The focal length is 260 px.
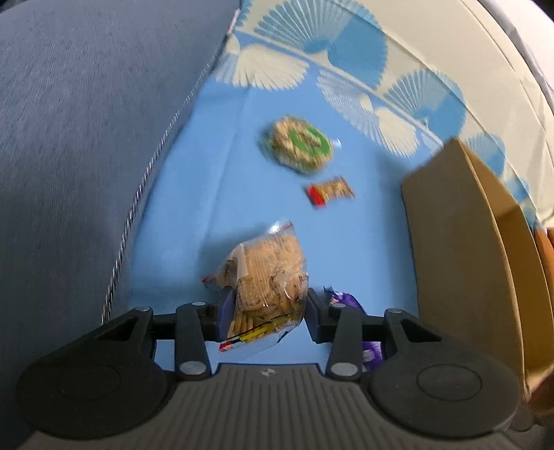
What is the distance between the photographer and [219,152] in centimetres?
27.2

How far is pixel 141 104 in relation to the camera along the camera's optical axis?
0.393 ft

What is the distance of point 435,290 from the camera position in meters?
0.260

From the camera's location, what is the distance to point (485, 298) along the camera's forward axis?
187 millimetres

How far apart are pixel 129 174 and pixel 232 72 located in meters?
0.323

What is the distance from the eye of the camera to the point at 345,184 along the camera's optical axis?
1.021 ft

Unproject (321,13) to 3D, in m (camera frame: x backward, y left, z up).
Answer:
(-0.344, -0.096, 0.407)

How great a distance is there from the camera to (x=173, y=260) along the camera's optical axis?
0.652ft

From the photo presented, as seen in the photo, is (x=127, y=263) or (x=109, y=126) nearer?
(x=109, y=126)

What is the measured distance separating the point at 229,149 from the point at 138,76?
173mm

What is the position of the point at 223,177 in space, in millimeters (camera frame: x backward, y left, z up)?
(-257, 47, 55)

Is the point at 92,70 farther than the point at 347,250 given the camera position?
No

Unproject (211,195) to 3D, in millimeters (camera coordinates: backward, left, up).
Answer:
(-241, 57, 34)

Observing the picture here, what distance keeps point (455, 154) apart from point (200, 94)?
1.212ft

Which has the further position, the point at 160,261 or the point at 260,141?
the point at 260,141

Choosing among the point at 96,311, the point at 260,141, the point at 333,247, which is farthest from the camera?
the point at 260,141

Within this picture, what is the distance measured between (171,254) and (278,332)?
0.116 metres

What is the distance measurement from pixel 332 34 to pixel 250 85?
21.2 centimetres

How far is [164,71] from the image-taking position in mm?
136

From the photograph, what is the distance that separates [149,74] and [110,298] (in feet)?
0.451

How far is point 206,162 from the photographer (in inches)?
10.22

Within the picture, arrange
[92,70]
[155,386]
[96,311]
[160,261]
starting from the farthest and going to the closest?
[160,261]
[96,311]
[92,70]
[155,386]

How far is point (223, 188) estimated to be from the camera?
250mm
